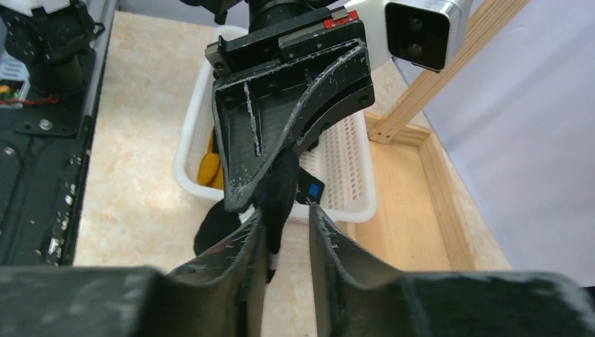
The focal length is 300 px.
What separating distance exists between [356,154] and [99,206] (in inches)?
14.39

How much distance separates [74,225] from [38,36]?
0.759 ft

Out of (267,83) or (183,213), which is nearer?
(267,83)

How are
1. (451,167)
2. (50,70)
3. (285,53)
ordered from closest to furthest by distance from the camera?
1. (285,53)
2. (50,70)
3. (451,167)

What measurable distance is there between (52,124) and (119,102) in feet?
0.330

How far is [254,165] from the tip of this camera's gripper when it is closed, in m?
0.041

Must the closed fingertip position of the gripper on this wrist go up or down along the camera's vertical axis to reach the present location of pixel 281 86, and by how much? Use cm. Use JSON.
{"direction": "up", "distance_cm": 7.4}

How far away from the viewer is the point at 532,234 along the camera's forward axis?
1.847ft

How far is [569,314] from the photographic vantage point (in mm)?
31

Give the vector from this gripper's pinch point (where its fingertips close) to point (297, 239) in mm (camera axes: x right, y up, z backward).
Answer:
(4, -84, -309)

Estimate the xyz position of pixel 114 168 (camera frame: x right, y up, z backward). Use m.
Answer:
(-0.259, 0.003, -0.427)

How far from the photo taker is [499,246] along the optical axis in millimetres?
598

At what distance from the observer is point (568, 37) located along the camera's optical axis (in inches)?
20.57

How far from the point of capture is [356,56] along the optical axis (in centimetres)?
17.3

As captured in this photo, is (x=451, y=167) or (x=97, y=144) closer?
(x=97, y=144)

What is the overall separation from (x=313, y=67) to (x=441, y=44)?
76mm

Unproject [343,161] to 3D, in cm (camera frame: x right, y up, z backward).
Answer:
(7.5, 1.5, -49.6)

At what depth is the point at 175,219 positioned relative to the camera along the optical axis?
415 mm

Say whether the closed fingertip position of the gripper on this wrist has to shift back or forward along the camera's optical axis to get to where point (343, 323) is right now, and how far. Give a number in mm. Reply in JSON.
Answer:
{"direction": "back", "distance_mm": 91}

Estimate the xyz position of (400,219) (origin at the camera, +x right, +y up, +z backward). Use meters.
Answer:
(0.185, -0.087, -0.542)

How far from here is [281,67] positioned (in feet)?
0.595

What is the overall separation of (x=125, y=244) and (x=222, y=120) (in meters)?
0.281

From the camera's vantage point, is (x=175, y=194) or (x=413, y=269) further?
(x=413, y=269)

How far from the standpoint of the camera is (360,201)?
423 millimetres

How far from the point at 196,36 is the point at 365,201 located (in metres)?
0.509

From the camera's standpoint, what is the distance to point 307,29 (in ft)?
0.584

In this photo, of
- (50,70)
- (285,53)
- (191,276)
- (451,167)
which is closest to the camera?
(191,276)
